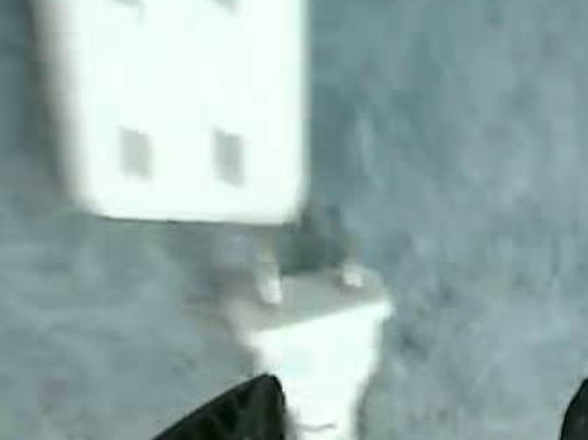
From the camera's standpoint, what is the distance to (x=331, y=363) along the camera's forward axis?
13.6 centimetres

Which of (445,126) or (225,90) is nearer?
(225,90)

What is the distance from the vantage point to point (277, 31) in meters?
0.113

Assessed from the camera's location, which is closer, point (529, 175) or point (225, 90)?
point (225, 90)

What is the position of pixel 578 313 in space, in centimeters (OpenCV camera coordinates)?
(5.5, 1.8, 15.4)

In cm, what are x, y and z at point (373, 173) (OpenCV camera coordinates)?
(1.4, -0.8, 14.4)

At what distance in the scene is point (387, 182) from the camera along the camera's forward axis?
0.144m

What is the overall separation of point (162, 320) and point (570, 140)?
8.1cm

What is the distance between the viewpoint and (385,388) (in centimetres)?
15.7

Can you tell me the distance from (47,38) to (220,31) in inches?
1.41

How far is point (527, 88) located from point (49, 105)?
0.263 ft

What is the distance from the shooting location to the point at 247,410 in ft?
0.389

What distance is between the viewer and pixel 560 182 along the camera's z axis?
0.145m

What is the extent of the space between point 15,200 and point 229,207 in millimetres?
44

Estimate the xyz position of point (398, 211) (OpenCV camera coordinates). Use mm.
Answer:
(19, -2, 146)

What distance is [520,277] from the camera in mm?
151

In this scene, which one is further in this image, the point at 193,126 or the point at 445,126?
the point at 445,126

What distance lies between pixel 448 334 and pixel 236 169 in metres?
0.059

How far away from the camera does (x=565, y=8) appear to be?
0.444 feet

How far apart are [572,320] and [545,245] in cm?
1.7

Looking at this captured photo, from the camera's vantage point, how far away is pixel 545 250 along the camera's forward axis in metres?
0.149
